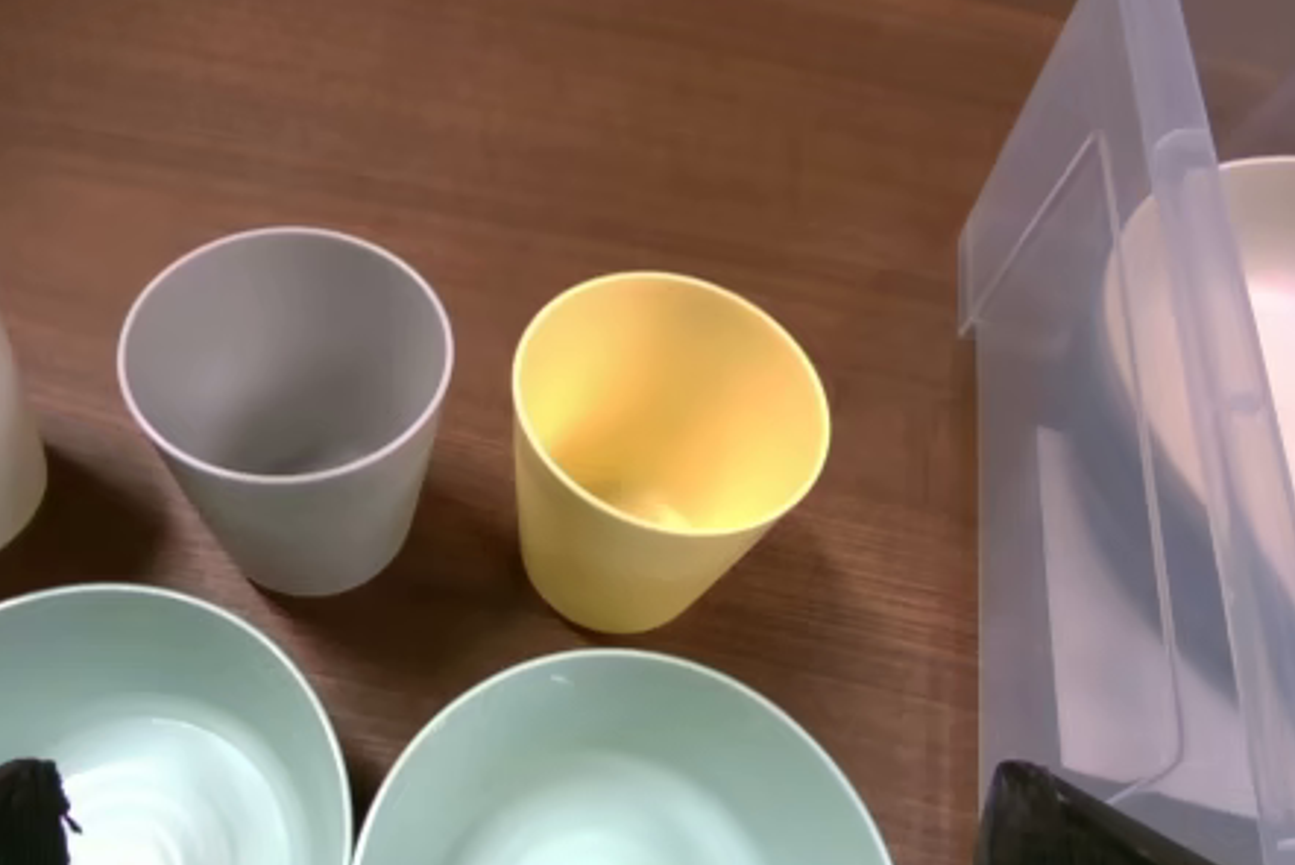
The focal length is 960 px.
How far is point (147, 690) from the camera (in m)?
0.251
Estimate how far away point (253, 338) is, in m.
0.260
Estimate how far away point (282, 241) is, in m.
0.241
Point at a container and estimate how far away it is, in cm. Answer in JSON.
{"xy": [1246, 48], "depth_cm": 32.2}
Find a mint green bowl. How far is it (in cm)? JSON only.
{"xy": [622, 848], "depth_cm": 24.9}
